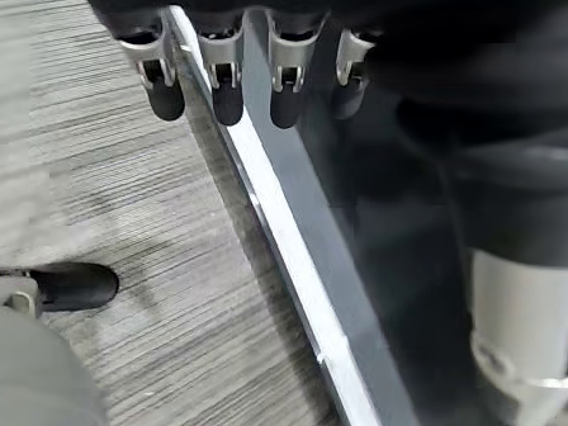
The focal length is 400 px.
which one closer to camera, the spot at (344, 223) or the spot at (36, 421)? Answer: The spot at (36, 421).
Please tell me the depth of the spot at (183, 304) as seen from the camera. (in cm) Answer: Roughly 64.1 cm.
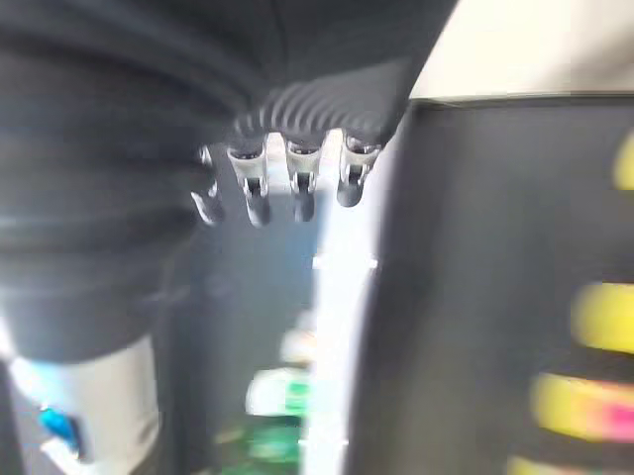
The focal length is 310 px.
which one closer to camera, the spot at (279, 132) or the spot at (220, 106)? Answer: The spot at (220, 106).
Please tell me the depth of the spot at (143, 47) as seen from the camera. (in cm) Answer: Roughly 4.3 cm.
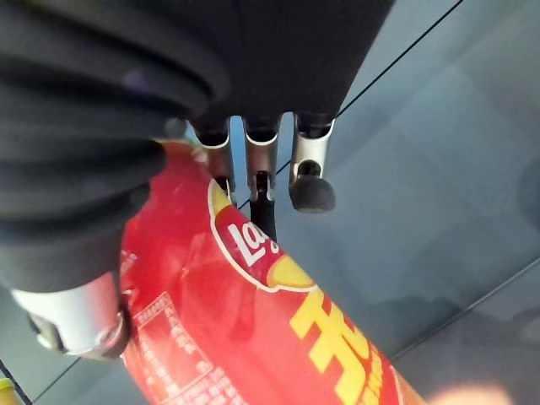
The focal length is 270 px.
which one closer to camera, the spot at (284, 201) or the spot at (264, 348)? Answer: The spot at (264, 348).
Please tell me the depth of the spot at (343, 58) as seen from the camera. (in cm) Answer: Roughly 7.3 cm.
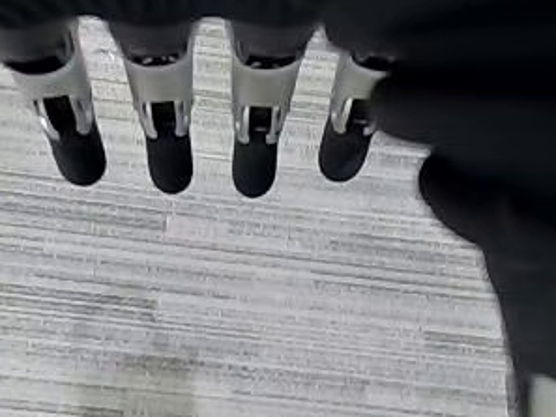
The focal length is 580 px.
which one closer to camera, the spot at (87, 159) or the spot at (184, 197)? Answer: The spot at (87, 159).
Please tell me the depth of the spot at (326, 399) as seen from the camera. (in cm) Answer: Roughly 61.7 cm.
